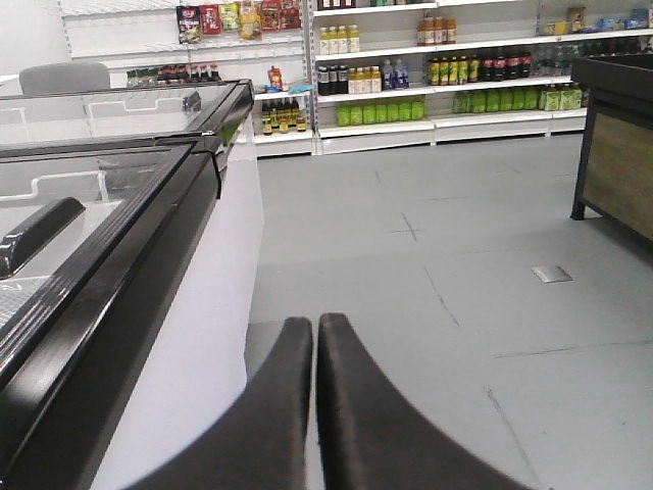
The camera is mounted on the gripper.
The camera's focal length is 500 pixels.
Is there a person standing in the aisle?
No, there is no person standing in the aisle.
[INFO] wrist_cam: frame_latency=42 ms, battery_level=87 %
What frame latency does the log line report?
The log line reports a frame latency of 42 ms.
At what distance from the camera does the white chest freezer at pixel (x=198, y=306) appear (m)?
0.70
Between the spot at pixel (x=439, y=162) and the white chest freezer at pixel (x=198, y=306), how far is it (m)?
3.08
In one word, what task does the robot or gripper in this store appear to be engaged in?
Navigating
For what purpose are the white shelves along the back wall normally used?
Displaying goods for sale
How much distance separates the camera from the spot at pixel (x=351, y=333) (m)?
0.10
